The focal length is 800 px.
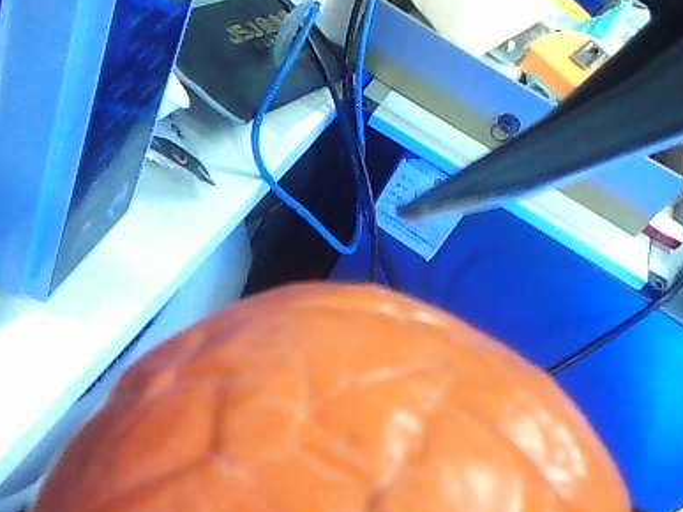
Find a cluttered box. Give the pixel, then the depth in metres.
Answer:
(535, 39), 0.677 metres

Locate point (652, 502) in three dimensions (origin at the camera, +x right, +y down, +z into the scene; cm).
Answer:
(29.4, 23.3, 75.7)

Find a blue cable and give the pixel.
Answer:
[258,128]

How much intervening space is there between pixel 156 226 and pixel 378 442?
1.345 ft

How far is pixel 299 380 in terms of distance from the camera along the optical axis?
0.085m

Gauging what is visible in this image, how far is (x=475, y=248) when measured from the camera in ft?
2.217

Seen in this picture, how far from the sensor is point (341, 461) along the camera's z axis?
7.9cm

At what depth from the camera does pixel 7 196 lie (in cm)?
34.9

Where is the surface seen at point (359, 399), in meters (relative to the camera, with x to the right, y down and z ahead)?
(0.002, 0.015, 0.083)

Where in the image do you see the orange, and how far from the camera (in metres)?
(343,465), 0.079 metres

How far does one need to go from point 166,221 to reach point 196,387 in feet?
1.326

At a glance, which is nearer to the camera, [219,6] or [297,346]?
[297,346]

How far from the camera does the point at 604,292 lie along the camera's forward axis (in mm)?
644

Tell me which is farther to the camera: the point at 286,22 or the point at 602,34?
the point at 602,34

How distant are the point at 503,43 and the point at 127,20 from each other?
0.437m

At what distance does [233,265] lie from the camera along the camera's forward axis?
780 mm

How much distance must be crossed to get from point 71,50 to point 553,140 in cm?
21.2

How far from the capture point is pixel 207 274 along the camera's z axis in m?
0.727

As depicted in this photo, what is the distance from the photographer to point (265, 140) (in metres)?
0.562

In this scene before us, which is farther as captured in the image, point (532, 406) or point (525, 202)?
point (525, 202)
